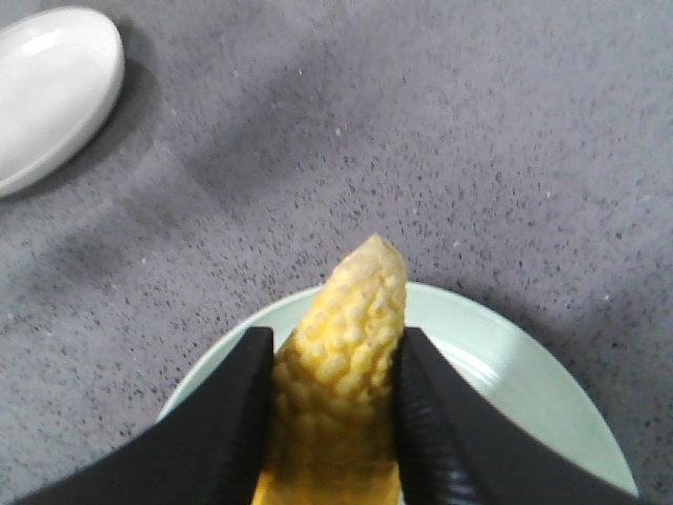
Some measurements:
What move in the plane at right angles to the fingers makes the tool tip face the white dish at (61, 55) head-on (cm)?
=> 22.8 left, 5.6 up
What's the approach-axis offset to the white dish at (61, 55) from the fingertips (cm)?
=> 36.9
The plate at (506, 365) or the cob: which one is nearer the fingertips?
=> cob
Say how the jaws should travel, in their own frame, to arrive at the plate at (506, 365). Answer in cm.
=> 7.1 right, 5.7 down, 8.1 forward
